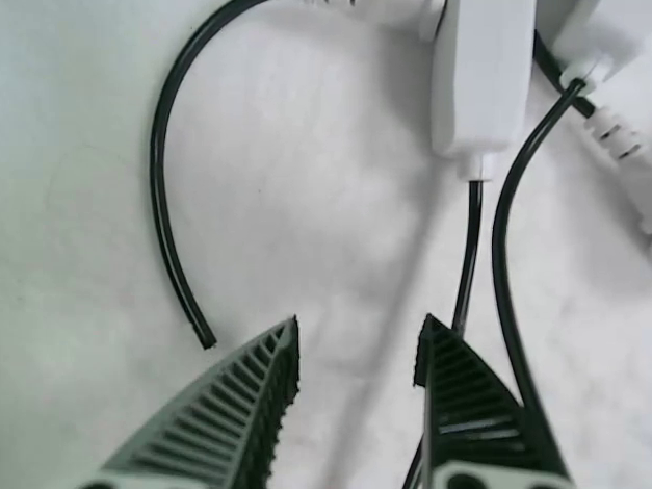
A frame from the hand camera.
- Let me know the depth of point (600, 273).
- roughly 5.9 inches
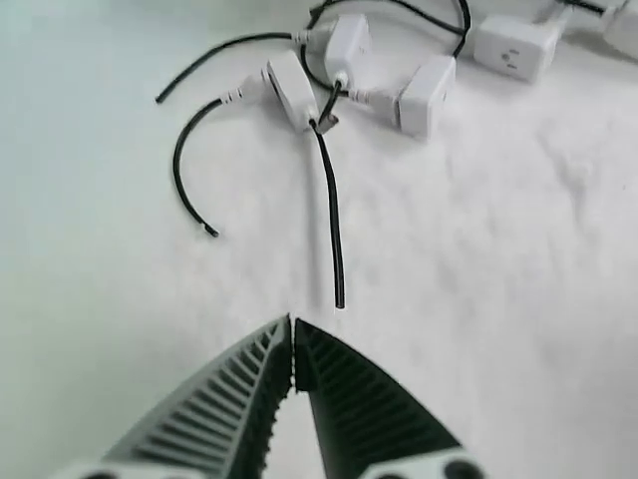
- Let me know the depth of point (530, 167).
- roughly 10.2 inches
